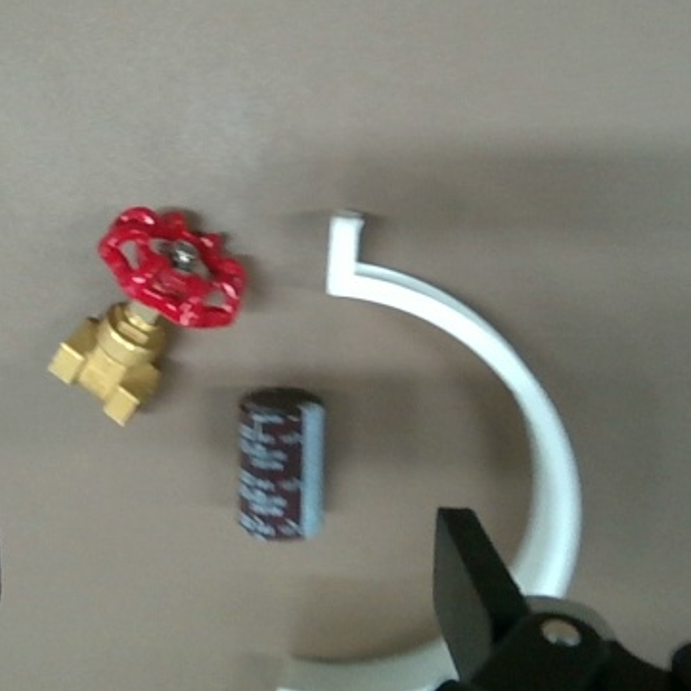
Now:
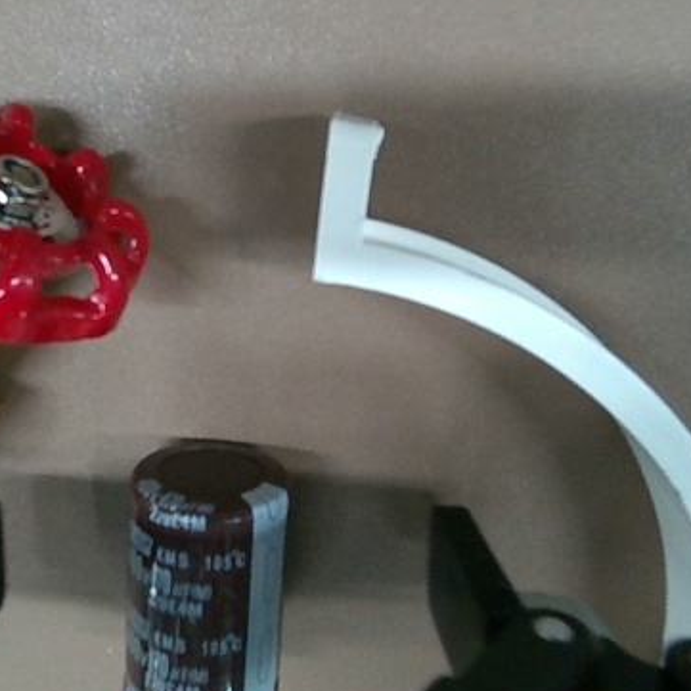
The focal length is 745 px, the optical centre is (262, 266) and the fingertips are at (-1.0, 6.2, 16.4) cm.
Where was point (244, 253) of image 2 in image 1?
[293, 282]
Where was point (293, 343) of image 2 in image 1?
[322, 329]
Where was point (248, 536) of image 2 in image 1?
[302, 427]
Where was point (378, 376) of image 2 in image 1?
[368, 345]
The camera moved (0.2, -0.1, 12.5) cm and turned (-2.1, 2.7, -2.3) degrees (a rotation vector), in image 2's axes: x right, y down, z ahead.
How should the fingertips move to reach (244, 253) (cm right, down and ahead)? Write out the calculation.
Match in image 1: (293, 282)
Lens distortion: small
With the camera's turn undone = (293, 282) rotated by (2.1, -2.7, 2.3) degrees = (258, 255)
Shift in x = 258 - 244 = 14 px
Pixels from centre = 258 - 262 = -4 px
Depth = (focal length × move right - pixels from centre × move ahead) / shift = (745 × 0.2 - (-4) × 12.5) / 14 = (149 - (-50)) / 14 = 199 / 14 = 14.2 cm
Right of the camera = (x - centre x) × depth / focal length = (244 - 262) × 14.2 / 745 = -0.3 cm
Down from the camera = (y - centre y) × depth / focal length = (253 - 266) × 14.2 / 745 = -0.2 cm
From the fingertips = (right, down, depth) - fingertips = (-0.3, -0.2, 14.2) - (-1.0, 6.2, 16.4) = (0.7, -6.4, -2.2) cm
Would closing now pinch that exact spot? no
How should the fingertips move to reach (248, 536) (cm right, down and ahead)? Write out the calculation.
Match in image 1: (302, 427)
Lens distortion: small
With the camera's turn undone = (302, 427) rotated by (2.1, -2.7, 2.3) degrees = (261, 399)
Shift in y = 399 - 536 = -137 px
Pixels from centre = 399 - 266 = 133 px
Depth = (focal length × move down - pixels from centre × move ahead) / shift = (745 × (-0.1) - 133 × 12.5) / (-137) = (-74.5 - 1662.5) / (-137) = -1737 / (-137) = 12.7 cm
Right of the camera = (x - centre x) × depth / focal length = (248 - 262) × 12.7 / 745 = -0.2 cm
Down from the camera = (y - centre y) × depth / focal length = (536 - 266) × 12.7 / 745 = 4.6 cm
From the fingertips = (right, down, depth) - fingertips = (-0.2, 4.6, 12.7) - (-1.0, 6.2, 16.4) = (0.8, -1.6, -3.7) cm
Would closing now pinch that exact spot? no
